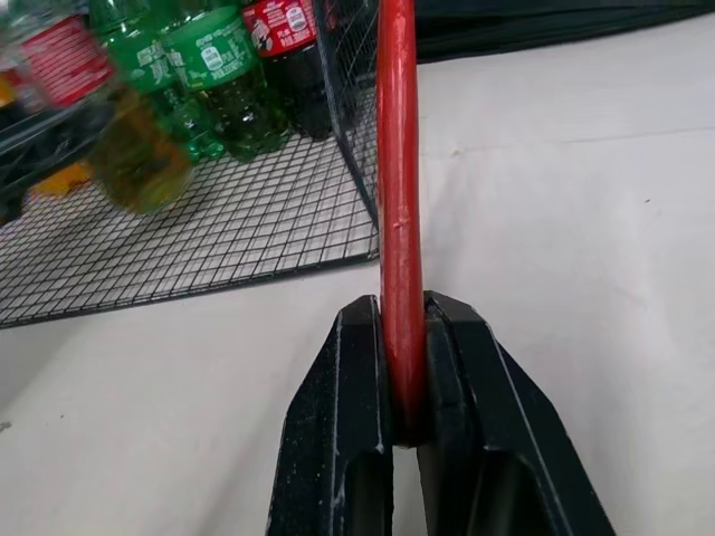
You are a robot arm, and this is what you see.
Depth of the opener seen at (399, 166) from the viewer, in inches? 3.3 inches
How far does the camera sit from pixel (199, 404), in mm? 185 millimetres
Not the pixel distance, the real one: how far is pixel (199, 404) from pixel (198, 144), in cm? 27.0 centimetres
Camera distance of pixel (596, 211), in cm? 20.0 centimetres
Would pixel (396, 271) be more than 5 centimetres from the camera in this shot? yes
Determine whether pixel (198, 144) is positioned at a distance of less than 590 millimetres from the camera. yes
